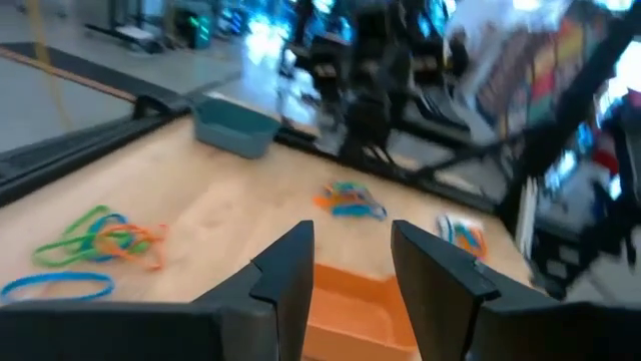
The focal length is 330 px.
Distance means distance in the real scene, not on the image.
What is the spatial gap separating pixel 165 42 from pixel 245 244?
4557mm

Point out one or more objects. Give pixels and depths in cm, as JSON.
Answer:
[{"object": "orange basket", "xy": [350, 311], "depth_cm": 36.4}]

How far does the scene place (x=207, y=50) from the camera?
15.219 feet

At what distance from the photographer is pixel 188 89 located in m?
3.199

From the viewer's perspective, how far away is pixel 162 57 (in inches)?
150.80

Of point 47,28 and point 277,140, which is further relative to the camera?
point 47,28

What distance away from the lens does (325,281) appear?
370 millimetres

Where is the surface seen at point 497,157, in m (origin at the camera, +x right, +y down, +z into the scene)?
(0.380, -0.056, 0.704)

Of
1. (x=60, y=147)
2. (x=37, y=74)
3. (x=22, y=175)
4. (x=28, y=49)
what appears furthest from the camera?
(x=28, y=49)

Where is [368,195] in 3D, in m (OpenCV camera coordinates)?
(0.082, 0.021, 0.593)

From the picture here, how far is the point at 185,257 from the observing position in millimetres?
364

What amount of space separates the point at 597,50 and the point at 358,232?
1.758ft

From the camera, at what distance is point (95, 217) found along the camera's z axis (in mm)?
368

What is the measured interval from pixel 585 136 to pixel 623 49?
0.158 metres

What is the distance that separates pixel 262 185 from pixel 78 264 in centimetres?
27.7

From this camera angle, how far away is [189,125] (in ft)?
2.118

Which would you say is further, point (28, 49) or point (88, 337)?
point (28, 49)

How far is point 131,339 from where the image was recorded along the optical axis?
36mm
